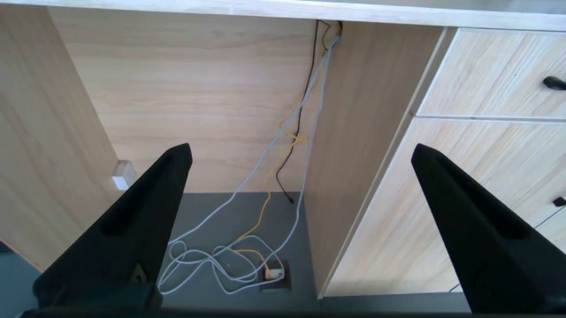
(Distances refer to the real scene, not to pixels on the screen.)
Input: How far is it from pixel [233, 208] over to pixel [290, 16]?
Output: roughly 1.01 metres
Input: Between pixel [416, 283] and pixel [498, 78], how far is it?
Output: 0.70 metres or so.
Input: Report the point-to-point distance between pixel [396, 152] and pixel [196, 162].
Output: 0.87 metres or so.
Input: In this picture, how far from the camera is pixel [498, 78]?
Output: The depth is 0.38 metres.
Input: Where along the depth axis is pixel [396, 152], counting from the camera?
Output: Looks like 0.47 metres.
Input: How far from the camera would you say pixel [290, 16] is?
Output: Around 0.32 metres.
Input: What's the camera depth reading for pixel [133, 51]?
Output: The depth is 0.83 metres.
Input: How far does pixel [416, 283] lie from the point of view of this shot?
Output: About 0.90 metres.
